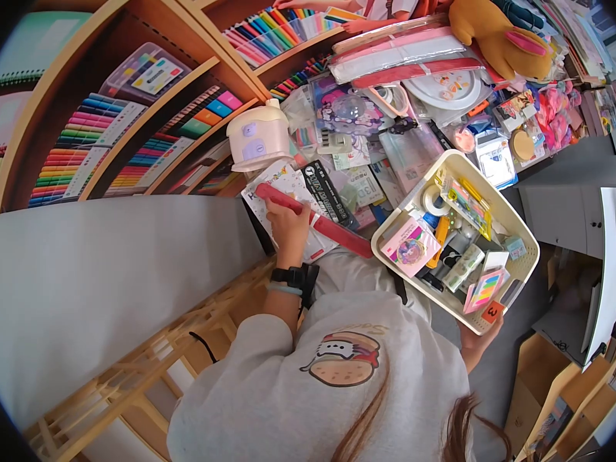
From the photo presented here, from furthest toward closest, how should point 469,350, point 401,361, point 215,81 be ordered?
point 469,350, point 215,81, point 401,361

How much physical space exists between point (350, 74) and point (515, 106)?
40.7 centimetres

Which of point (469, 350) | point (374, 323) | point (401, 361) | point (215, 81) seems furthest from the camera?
point (469, 350)

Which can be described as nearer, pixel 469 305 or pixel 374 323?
pixel 374 323

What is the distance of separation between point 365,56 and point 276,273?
17.21 inches

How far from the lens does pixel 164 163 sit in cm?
51.1

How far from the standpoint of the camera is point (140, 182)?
51.9 centimetres

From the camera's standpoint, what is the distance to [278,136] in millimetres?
458

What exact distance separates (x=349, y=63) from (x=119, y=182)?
0.592m

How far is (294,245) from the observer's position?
0.429 metres

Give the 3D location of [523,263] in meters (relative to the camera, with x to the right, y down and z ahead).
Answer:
(0.510, 0.082, 0.384)

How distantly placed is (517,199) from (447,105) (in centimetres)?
128.9

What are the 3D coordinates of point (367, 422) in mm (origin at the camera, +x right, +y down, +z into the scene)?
(44, 149, 134)

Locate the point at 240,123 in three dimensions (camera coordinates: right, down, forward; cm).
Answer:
(-14.7, -23.2, 46.2)

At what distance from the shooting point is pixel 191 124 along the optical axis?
423 millimetres

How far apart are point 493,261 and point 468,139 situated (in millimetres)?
277

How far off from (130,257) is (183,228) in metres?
0.270

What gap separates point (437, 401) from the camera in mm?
169

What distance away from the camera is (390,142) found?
461mm

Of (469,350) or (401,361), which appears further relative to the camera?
(469,350)

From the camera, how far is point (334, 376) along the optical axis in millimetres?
186

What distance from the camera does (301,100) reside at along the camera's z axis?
0.464 m
